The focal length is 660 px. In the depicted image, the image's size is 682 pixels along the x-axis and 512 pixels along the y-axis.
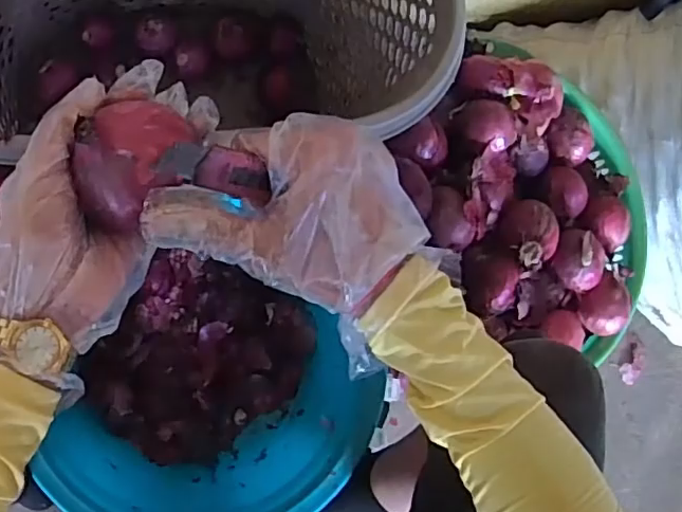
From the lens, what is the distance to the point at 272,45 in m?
0.803

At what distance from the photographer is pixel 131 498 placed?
64.6 cm

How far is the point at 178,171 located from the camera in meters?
0.301

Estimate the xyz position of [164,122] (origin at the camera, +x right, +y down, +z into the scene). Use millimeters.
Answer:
(-83, -66, 307)

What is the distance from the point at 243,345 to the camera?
780 millimetres

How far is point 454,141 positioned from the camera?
1.908ft

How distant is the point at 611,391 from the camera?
0.969m

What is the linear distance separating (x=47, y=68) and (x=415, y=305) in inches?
24.36

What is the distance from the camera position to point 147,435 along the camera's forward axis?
2.483ft

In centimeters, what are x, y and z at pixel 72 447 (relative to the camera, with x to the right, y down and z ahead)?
(-28.1, 20.7, 63.6)

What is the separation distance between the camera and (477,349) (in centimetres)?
33.7

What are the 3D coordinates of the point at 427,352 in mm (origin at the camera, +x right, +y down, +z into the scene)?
(45, 47, 330)

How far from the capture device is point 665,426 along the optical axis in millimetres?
1003
